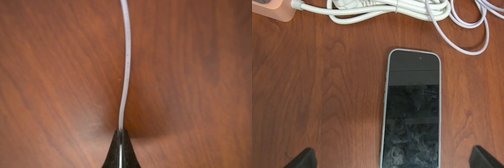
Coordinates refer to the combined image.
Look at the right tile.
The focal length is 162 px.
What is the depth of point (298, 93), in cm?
20.3
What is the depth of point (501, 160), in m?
0.22
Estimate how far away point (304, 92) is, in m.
0.20
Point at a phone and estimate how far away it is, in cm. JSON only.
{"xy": [411, 116], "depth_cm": 20.6}
